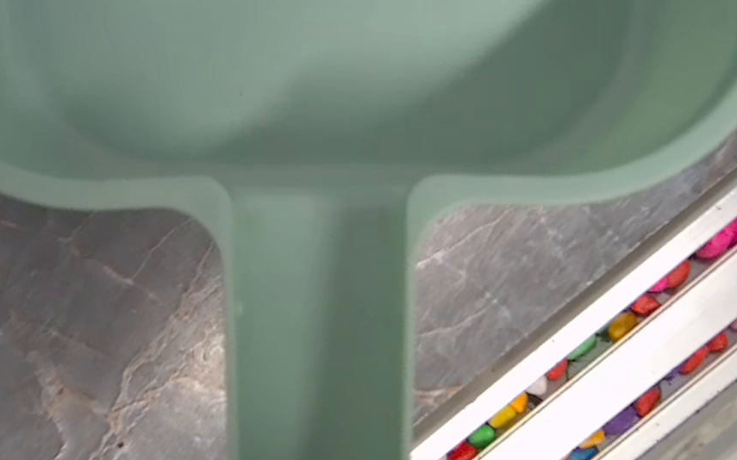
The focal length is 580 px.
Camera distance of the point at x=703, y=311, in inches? Close to 8.3 in.
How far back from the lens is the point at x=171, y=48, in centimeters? 11.1 cm or so.
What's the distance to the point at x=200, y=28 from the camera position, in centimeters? About 11.1 cm from the camera.
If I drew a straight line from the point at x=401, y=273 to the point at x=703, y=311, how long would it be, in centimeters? That's roughly 17.5 cm.
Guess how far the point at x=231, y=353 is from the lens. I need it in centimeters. Around 7.4 cm.
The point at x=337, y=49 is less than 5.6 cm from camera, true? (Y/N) N
